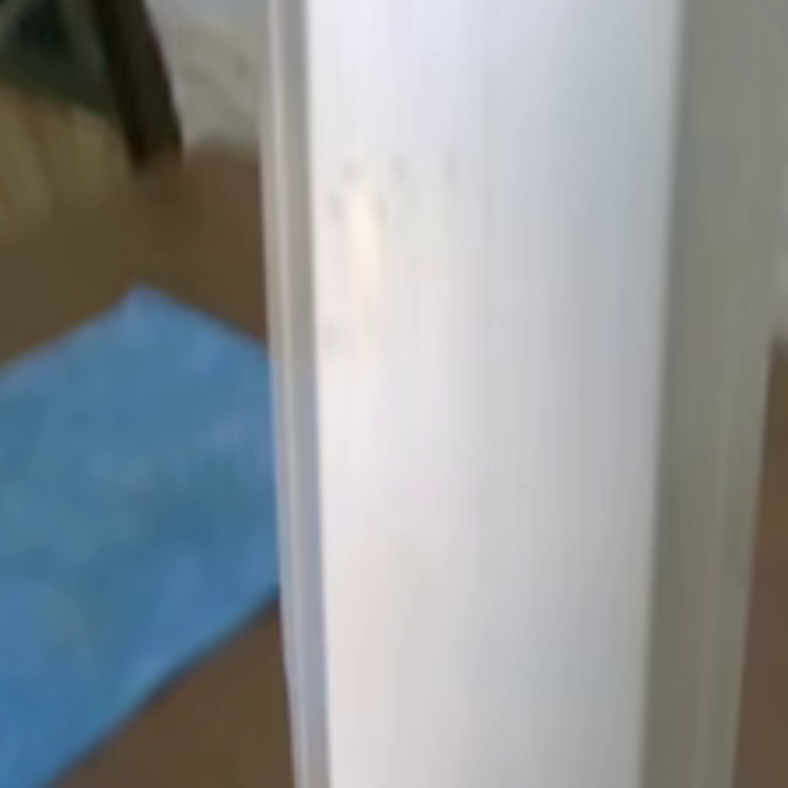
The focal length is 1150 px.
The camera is 0.358 meters above the table.
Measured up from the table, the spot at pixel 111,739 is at 0.000 meters.
